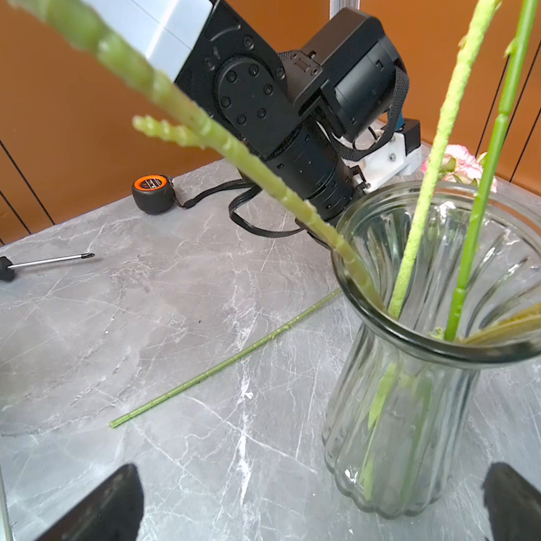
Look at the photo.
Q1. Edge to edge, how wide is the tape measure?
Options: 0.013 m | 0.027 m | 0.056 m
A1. 0.056 m

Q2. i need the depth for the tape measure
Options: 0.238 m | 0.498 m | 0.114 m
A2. 0.498 m

